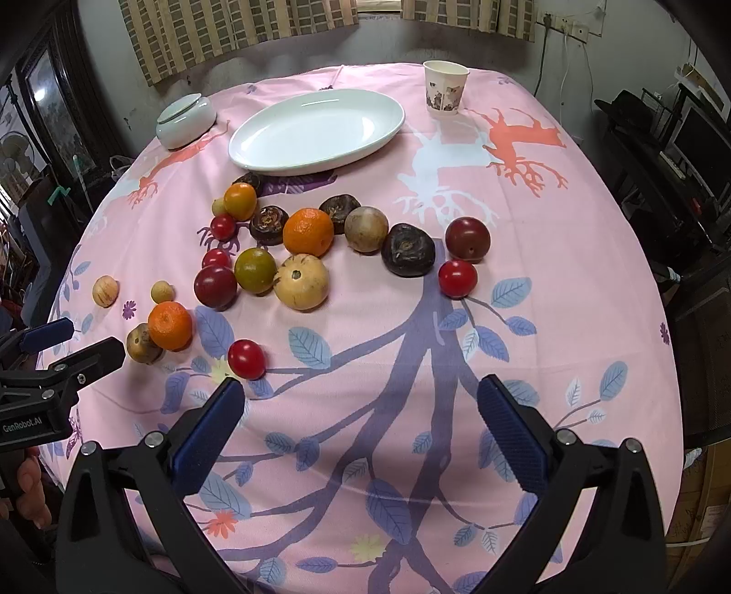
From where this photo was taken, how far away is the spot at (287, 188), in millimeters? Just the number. 313
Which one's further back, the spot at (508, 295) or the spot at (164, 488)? spot at (508, 295)
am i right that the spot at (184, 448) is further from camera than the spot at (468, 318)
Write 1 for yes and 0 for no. 0
